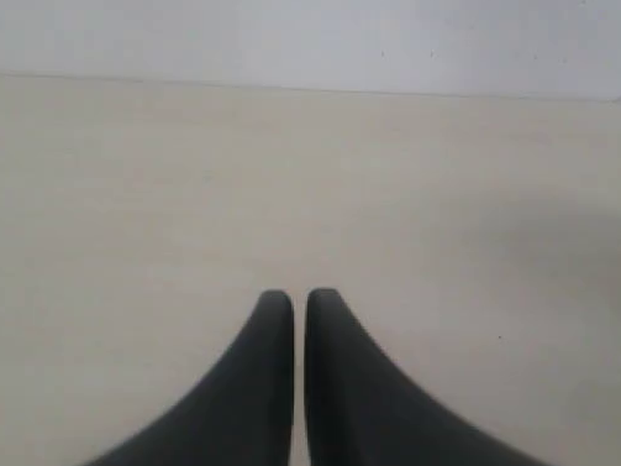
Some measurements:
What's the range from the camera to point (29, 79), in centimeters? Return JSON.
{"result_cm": 67.0}
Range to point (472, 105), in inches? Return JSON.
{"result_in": 26.2}
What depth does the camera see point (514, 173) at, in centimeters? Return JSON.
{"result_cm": 54.1}
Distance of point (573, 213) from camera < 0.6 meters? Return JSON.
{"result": true}
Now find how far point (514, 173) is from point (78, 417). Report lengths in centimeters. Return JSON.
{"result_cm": 40.1}
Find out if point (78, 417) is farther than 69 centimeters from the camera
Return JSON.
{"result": false}
